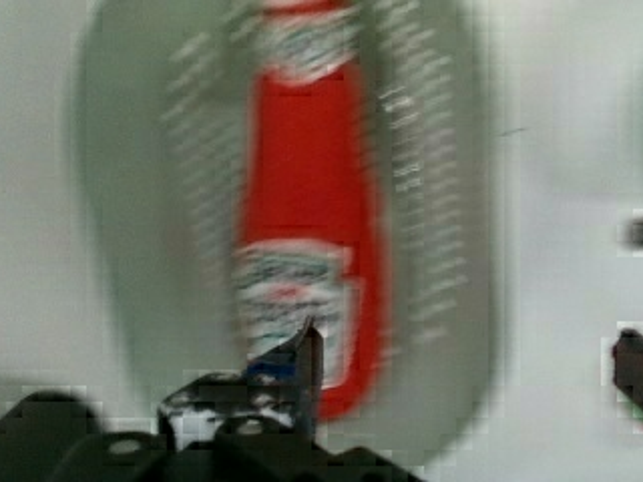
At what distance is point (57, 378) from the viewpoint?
13.79 inches

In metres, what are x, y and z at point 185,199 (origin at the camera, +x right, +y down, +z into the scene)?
(-0.072, -0.022, 0.333)

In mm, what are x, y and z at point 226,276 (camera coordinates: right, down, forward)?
(-50, 19, 329)

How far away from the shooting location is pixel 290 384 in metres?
0.123

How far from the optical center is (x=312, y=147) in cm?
28.3

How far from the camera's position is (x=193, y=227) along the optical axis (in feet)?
1.092

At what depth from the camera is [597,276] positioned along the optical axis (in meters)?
0.327

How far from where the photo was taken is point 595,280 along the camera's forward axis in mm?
327

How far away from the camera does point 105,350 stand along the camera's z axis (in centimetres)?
35.0

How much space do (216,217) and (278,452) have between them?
24.4 cm

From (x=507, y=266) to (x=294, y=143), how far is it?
0.134 meters

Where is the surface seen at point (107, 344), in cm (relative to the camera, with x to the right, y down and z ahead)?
(-11.9, 5.7, 35.0)

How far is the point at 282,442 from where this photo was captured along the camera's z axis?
0.100 m

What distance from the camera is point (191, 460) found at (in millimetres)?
103
